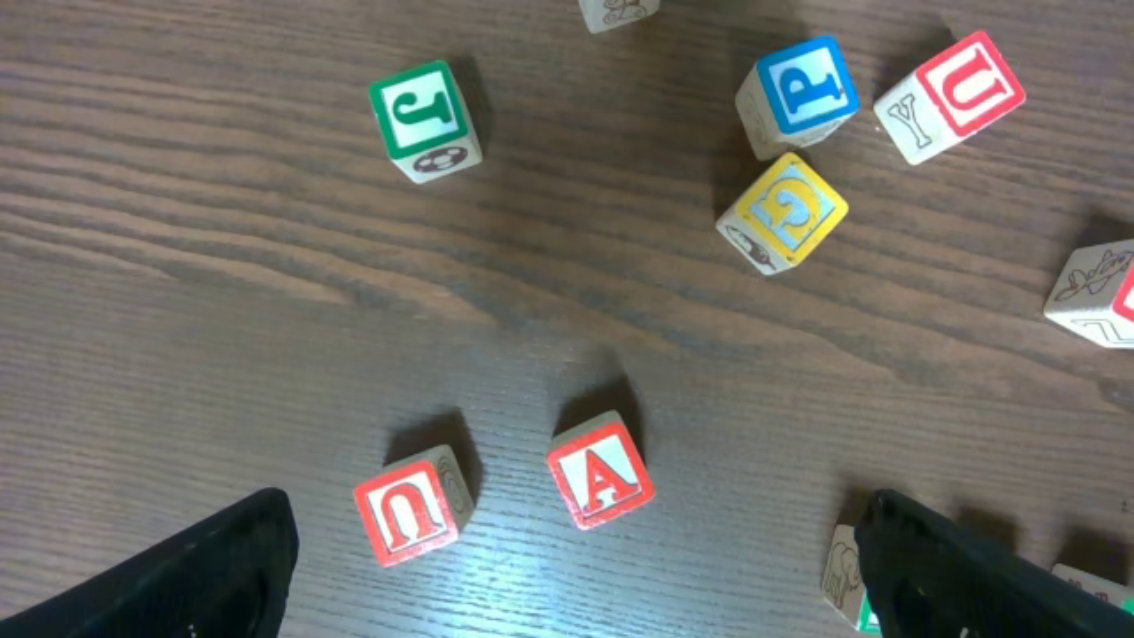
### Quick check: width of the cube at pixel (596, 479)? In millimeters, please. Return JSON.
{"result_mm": 31}

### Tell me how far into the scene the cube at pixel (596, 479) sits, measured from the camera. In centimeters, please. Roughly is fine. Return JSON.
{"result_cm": 20}

